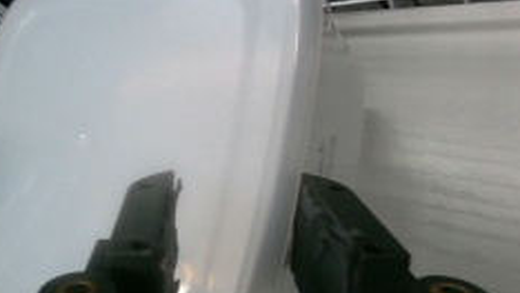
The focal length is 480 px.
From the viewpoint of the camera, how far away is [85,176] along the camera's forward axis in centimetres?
15.1

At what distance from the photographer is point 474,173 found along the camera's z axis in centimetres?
15.5

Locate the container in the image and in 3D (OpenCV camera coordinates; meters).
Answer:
[141,94], at (-0.035, -0.015, 0.139)

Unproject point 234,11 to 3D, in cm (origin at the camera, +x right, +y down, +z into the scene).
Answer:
(-0.7, -3.3, 12.3)

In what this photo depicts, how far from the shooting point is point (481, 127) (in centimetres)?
16.1

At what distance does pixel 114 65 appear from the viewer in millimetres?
151

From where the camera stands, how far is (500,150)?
0.511 feet

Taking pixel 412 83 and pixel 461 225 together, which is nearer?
pixel 461 225

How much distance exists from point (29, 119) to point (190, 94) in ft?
0.263

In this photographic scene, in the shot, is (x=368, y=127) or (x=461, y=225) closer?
(x=461, y=225)

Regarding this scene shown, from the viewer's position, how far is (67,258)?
0.477ft

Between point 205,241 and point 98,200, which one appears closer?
point 205,241

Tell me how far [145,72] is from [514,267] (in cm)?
11.5

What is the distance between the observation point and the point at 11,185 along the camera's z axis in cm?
16.6

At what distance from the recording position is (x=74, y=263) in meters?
0.143

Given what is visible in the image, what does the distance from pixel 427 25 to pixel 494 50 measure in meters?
0.025

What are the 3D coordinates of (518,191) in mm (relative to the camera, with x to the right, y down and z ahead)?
(72, 13, 148)

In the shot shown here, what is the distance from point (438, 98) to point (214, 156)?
0.093 m
